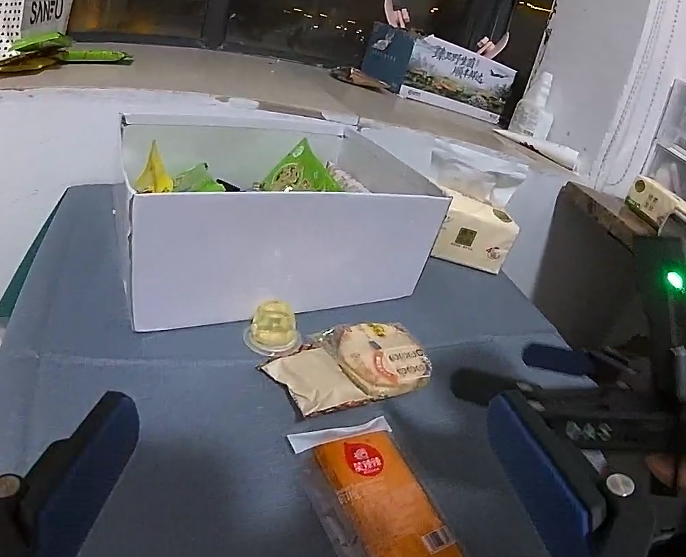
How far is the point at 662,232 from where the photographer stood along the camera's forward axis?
60.2cm

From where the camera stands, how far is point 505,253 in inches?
20.90

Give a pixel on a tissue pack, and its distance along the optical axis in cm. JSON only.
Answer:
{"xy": [475, 236], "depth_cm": 52.1}

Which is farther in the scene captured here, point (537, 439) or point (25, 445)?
point (25, 445)

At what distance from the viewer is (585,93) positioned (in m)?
0.756

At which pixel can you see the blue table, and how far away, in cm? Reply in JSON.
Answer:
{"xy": [159, 491], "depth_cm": 20.7}

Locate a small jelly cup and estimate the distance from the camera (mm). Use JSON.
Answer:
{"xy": [270, 336], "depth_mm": 324}

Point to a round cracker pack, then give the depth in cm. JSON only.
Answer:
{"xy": [382, 360], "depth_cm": 32.6}

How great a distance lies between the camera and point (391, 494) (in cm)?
23.8

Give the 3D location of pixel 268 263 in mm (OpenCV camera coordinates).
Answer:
(-58, -12, 325)

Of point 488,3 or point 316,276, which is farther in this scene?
point 488,3

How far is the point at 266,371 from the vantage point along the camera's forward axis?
30.5cm

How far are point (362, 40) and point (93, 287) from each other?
962 mm

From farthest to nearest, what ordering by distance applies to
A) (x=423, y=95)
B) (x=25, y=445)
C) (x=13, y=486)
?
(x=423, y=95) → (x=25, y=445) → (x=13, y=486)

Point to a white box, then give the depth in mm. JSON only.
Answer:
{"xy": [279, 247], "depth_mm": 321}

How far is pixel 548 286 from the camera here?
93.4cm

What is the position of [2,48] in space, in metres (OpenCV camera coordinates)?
(-0.585, -0.403, 0.473)

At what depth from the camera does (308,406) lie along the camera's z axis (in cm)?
28.0

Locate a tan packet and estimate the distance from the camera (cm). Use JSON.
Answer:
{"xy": [310, 381], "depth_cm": 29.4}

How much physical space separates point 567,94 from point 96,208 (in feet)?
3.092

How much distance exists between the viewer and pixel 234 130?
1.464 feet

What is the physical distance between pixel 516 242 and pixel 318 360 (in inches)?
24.62

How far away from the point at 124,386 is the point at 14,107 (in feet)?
1.297
